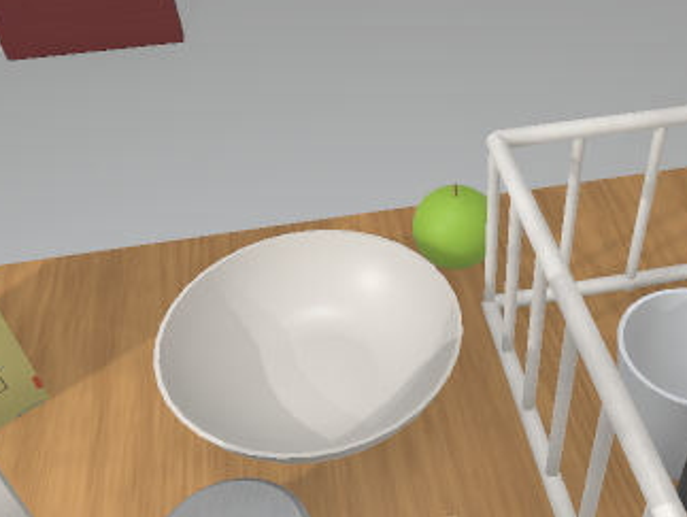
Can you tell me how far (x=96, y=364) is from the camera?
21.79 inches

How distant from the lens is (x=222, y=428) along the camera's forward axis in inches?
18.68

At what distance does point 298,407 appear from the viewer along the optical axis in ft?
1.644

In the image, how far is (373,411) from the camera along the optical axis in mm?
490

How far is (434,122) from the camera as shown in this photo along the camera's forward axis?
2.078 metres

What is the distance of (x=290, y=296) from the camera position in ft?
1.834

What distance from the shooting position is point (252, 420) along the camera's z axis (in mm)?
495
